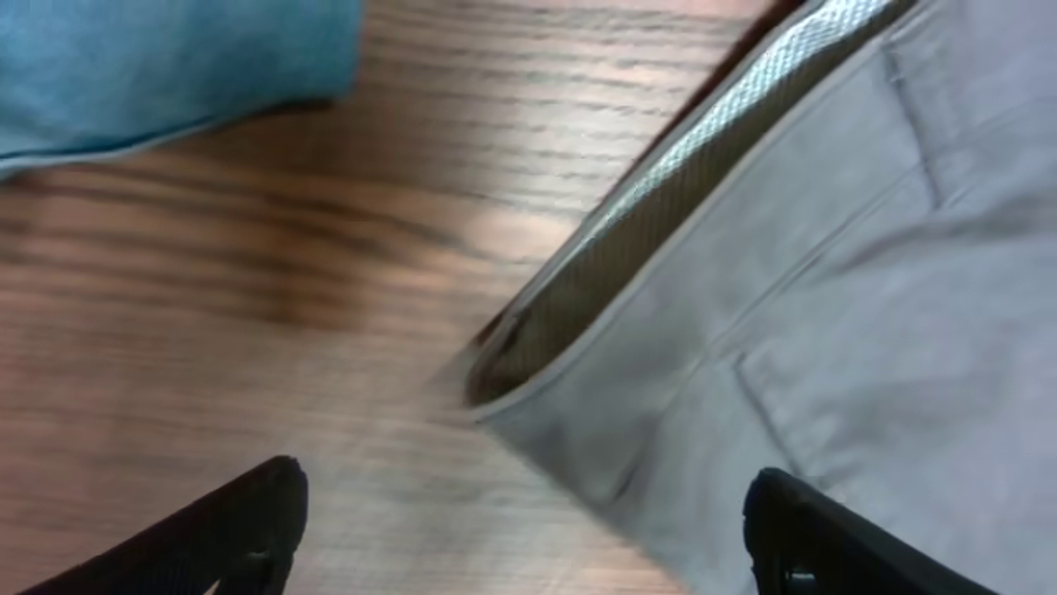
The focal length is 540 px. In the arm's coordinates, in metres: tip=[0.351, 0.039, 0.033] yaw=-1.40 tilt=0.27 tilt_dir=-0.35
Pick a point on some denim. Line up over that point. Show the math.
Denim: at (129, 73)
Where the gripper would land: (504, 393)
Offset right in the image ≈ -0.068 m
Offset up in the image ≈ 0.072 m
Image right, in the arm's axes = (cos(yaw), sin(yaw)) = (cos(-1.40), sin(-1.40)) = (0.170, -0.985)
Image up, in the arm's axes = (-sin(yaw), cos(yaw)) = (0.985, 0.170)
Move = offset right × image right + offset up × image up = -0.068 × (0.170, -0.985) + 0.072 × (0.985, 0.170) = (0.059, 0.079) m
New position = tip + move = (0.351, 0.039) + (0.059, 0.079) = (0.410, 0.118) m
Length of the move = √(0.059² + 0.079²) = 0.099 m
Lined up already (within 0.02 m)? 0.099 ≥ 0.02, so no
